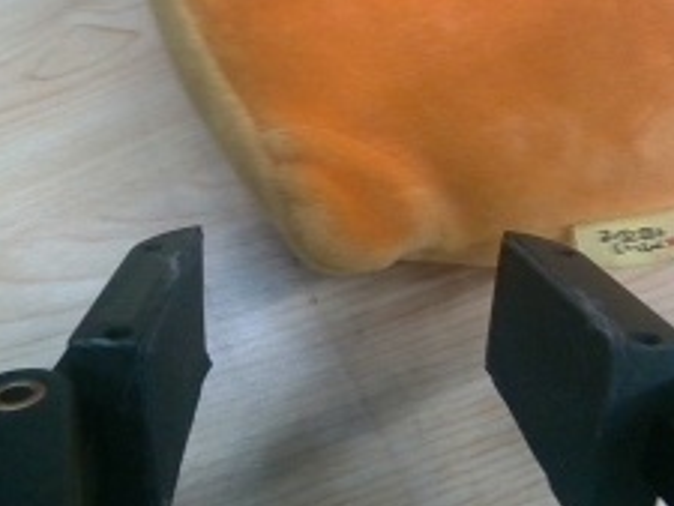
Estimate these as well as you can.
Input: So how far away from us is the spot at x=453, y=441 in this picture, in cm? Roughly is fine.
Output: 13 cm
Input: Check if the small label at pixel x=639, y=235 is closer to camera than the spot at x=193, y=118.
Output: yes
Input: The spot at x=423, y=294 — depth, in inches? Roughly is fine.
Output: 6 in
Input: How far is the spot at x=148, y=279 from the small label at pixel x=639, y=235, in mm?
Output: 94 mm
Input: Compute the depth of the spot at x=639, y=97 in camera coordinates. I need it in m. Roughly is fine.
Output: 0.14 m
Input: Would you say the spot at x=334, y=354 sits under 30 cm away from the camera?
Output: yes
